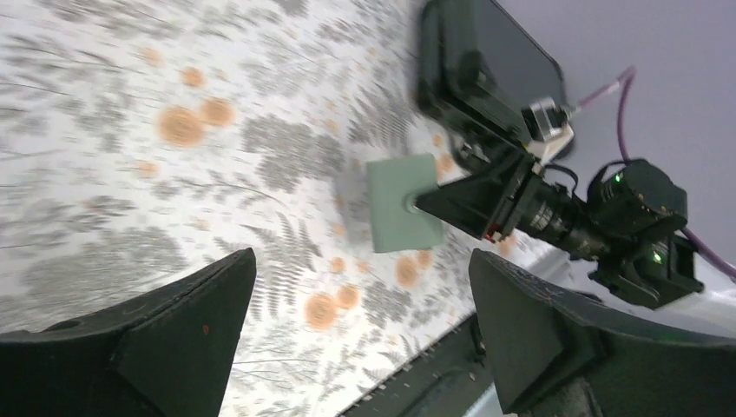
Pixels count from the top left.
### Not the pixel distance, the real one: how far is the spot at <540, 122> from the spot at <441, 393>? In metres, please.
0.377

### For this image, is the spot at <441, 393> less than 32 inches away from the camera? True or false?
true

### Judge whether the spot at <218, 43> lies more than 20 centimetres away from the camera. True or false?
true

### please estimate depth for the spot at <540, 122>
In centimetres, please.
37.7

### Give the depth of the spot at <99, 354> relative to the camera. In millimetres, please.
62

